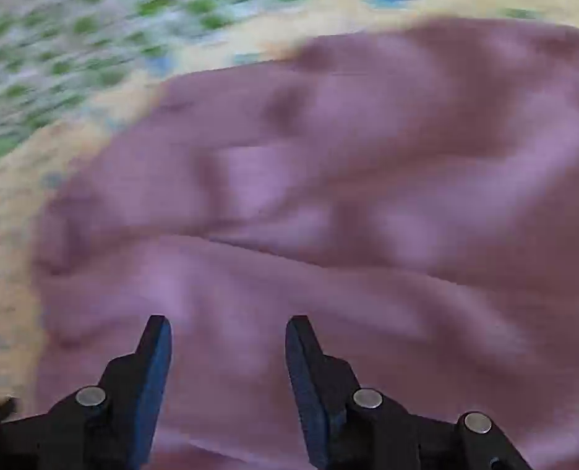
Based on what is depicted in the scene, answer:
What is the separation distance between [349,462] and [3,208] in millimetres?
620

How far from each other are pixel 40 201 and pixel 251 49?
1.106 feet

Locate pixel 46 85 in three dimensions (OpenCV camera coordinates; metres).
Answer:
(-0.306, -0.197, 0.389)

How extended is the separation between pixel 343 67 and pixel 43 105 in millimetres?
418

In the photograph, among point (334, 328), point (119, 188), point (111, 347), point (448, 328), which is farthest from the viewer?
point (119, 188)

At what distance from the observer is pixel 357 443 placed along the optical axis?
0.231 feet

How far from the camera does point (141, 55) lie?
1.190 feet

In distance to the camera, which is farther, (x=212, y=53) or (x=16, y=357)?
(x=16, y=357)

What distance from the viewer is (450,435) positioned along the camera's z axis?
0.238 feet

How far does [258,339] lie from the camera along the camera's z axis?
0.236 meters

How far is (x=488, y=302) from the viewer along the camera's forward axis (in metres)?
0.171

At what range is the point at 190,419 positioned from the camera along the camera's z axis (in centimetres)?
21.8

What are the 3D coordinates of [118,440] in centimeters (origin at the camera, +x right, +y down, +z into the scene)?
(-3.3, 4.3, 6.4)

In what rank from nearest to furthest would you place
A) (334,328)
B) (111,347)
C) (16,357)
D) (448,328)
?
1. (448,328)
2. (334,328)
3. (111,347)
4. (16,357)

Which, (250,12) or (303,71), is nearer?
(303,71)

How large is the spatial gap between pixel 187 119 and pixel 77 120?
22.3 centimetres

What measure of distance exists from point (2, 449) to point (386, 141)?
0.230 metres

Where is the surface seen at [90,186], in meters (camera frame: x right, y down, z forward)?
(-0.193, -0.048, 0.333)

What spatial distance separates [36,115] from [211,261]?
401mm

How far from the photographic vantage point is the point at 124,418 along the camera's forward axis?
0.228 ft

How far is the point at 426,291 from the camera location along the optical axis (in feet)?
0.621

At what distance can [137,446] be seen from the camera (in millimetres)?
66
